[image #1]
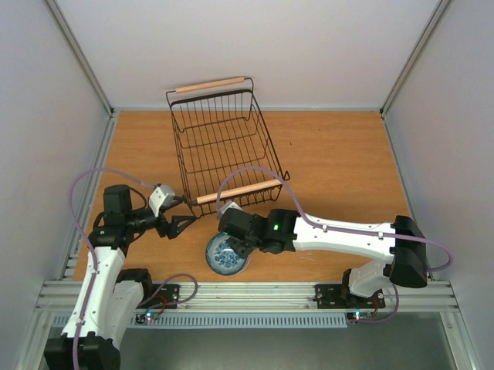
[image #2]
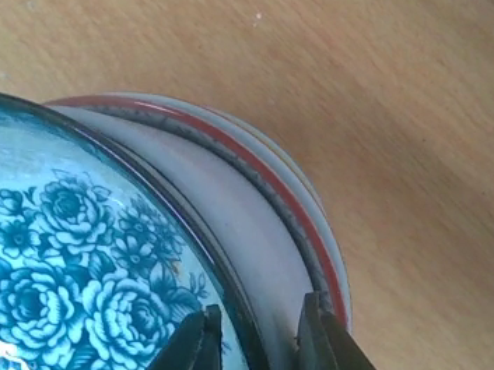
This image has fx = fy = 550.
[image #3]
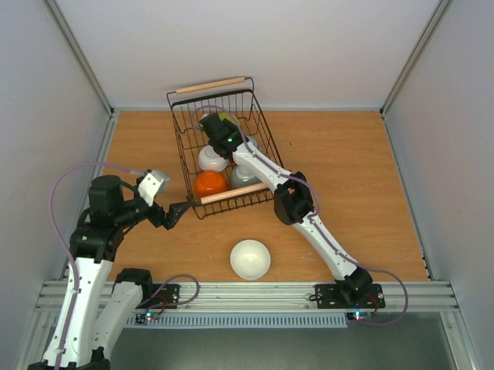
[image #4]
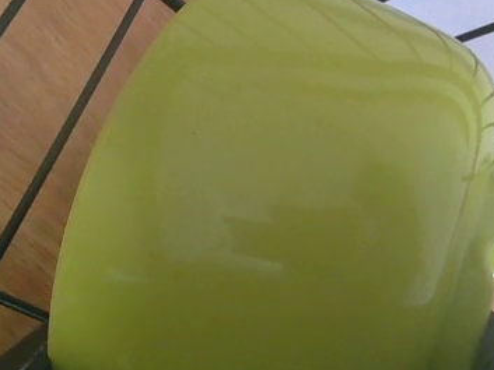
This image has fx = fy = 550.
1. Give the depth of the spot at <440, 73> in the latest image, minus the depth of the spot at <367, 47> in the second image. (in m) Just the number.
-0.155
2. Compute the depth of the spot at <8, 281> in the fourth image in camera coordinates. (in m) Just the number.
0.145
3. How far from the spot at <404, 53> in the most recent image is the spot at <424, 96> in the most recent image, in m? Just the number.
0.007
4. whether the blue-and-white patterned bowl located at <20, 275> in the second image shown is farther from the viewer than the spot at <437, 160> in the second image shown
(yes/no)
No
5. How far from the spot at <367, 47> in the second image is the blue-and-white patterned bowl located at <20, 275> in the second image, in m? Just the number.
0.166
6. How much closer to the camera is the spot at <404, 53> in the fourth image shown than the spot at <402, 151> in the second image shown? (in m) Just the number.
0.157
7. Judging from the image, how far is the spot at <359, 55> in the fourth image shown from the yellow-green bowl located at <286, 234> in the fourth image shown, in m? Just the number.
0.028
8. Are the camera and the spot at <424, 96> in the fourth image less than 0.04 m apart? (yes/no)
No
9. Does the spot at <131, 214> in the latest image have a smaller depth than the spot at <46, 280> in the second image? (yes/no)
Yes
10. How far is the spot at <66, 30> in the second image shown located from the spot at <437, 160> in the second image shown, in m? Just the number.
0.172
